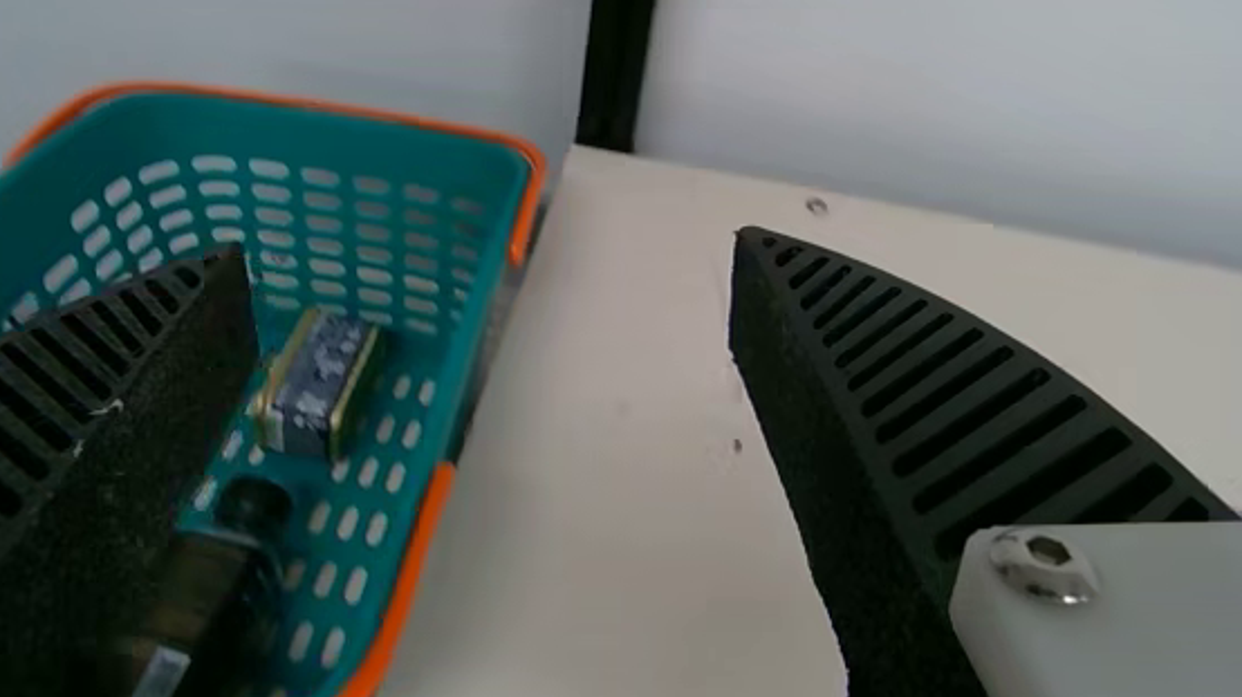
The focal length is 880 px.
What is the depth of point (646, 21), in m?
0.555
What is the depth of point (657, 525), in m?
0.399
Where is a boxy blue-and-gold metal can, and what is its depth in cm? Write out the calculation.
Pixel: (321, 382)
Endpoints: (287, 454), (344, 312)
Apparent span = √((344 - 287)² + (454 - 312)²) = 153 px
True span ≈ 9.9 cm
Distance = focal length · true span / apparent span = 880 · 9.9 / 153 = 56.9 cm
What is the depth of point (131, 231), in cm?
53.4
